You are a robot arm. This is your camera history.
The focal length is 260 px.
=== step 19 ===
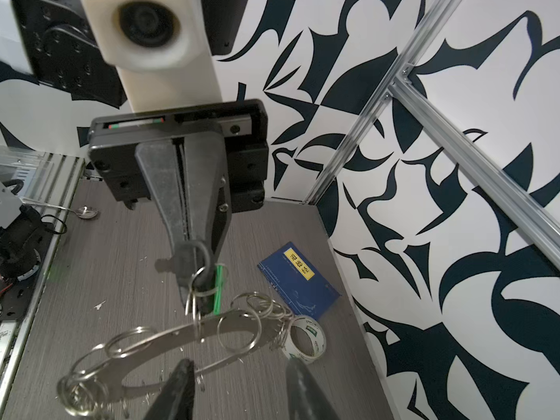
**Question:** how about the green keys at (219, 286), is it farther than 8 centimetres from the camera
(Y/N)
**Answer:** Y.

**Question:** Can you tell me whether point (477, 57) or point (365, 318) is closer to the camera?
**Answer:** Point (477, 57).

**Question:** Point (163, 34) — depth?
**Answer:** 8.8 centimetres.

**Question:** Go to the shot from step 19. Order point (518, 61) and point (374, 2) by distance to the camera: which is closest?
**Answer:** Point (518, 61).

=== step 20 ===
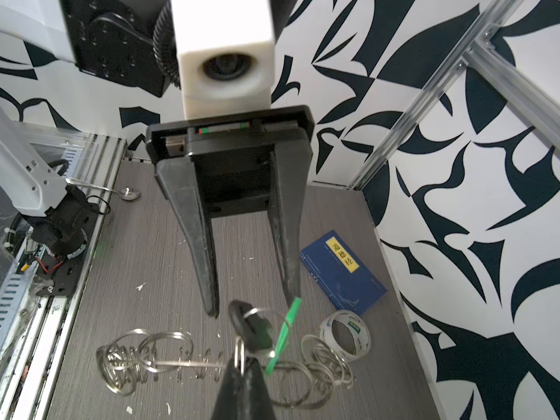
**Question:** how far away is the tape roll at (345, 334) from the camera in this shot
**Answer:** 58.5 centimetres.

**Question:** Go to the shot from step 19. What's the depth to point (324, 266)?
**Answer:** 78.2 centimetres.

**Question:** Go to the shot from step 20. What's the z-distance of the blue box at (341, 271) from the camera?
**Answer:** 66.0 centimetres.

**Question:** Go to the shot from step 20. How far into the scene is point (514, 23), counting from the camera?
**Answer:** 58.3 centimetres.

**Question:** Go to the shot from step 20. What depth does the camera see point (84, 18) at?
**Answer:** 17.4 centimetres.

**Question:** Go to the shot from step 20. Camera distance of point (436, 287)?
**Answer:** 65.3 centimetres.

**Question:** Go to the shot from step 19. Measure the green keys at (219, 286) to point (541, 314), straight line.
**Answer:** 54.6 centimetres.

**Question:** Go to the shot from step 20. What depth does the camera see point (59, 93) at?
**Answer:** 56.1 centimetres.

